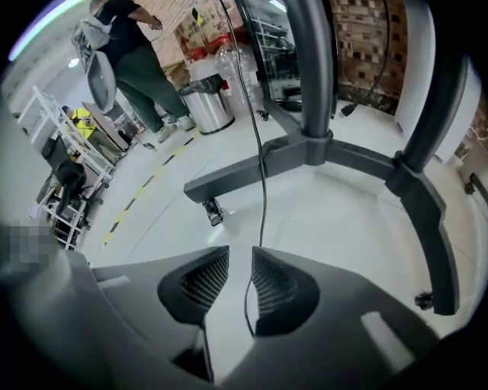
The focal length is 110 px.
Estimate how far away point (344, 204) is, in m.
0.22
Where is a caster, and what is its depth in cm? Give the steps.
Pixel: (214, 212)
Opposite edges: (209, 200), (219, 223)
Span in the image = √((219 − 209)² + (223 − 200)²) = 25 px
Actual span ≈ 5.4 cm
Depth = focal length × actual span / span in the image = 110 × 5.4 / 25 = 23.8 cm
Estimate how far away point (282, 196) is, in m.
0.28
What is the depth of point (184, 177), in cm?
45.2
